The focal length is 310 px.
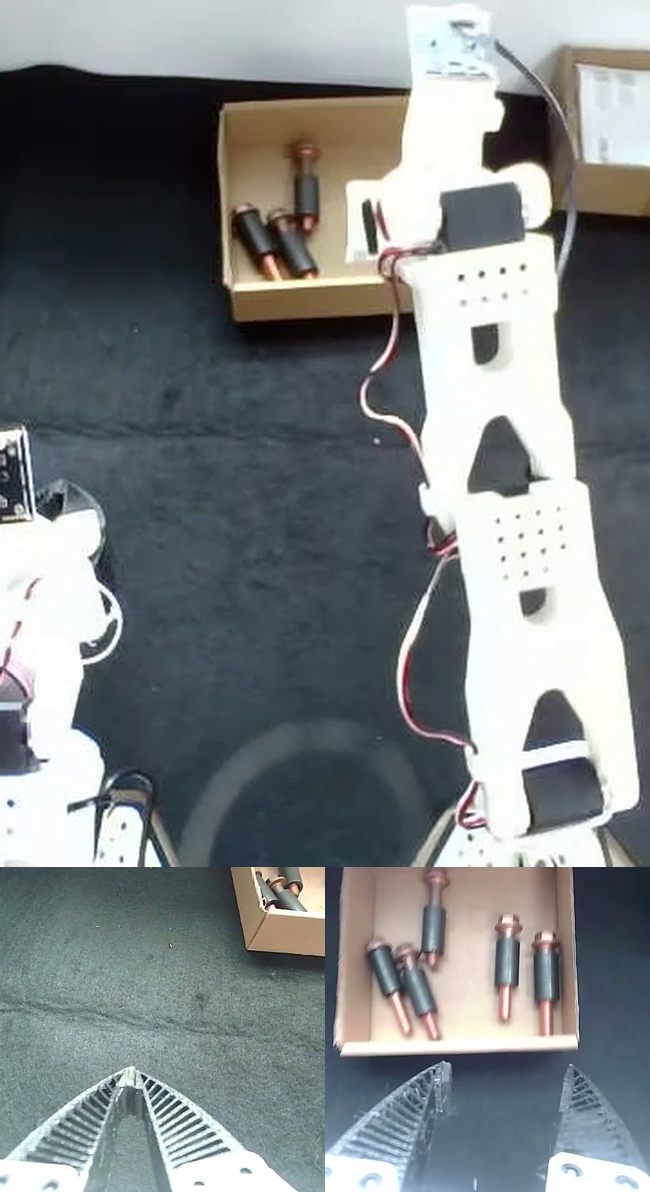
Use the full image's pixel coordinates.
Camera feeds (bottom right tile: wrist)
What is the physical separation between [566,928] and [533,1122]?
144mm

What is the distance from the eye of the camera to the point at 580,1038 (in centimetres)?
23.8

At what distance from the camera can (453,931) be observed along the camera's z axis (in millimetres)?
252

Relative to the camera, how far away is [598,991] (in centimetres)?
24.0

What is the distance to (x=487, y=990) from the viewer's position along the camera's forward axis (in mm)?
245

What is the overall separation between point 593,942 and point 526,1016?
7.7cm

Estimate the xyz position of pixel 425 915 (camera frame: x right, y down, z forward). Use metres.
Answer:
(-0.050, -0.091, 0.242)

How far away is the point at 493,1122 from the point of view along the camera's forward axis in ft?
0.768

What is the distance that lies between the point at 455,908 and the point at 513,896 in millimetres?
48

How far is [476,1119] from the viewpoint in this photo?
234 mm

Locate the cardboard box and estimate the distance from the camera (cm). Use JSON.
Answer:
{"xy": [453, 1046], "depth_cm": 20.3}

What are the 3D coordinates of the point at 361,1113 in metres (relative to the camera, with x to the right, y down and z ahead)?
(-0.099, 0.066, 0.237)

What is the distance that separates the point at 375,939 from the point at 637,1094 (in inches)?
9.03

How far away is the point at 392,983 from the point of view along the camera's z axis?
23.2 centimetres

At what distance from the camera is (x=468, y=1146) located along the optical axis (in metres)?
0.232
